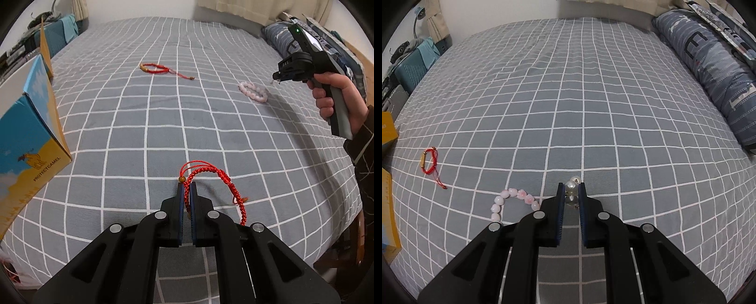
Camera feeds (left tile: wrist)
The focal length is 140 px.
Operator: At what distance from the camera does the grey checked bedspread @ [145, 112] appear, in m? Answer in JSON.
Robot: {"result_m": 0.203}
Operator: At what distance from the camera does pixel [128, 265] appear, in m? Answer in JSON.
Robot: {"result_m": 0.038}
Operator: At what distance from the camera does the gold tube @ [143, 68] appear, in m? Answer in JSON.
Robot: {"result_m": 0.275}
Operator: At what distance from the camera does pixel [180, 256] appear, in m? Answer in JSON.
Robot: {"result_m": 0.114}
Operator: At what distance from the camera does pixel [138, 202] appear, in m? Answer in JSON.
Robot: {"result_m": 0.135}
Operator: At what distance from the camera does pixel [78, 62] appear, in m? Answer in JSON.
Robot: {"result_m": 0.328}
